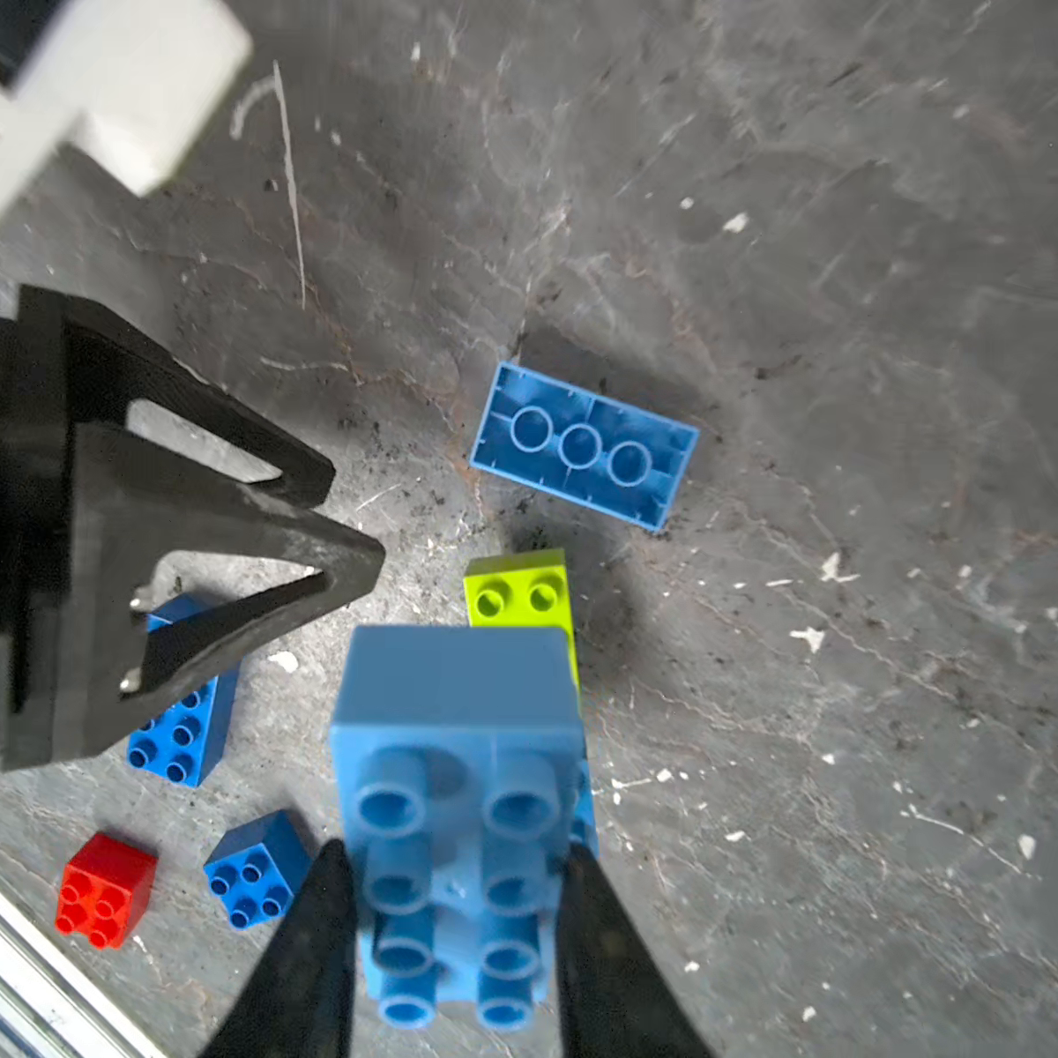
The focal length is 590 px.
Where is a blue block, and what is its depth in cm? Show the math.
Location: (570, 443)
Endpoints: (484, 412), (680, 481)
Size in the image = sqrt((680 - 484)^2 + (481 - 412)^2) = 208 px
Physical size: about 6.5 cm
Distance = focal length * physical size / size in the image = 590 * 6.5 / 208 = 18.4 cm
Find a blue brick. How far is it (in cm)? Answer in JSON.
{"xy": [259, 861], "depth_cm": 23.9}
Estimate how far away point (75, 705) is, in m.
0.119
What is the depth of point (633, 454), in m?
0.190
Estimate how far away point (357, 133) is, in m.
0.191
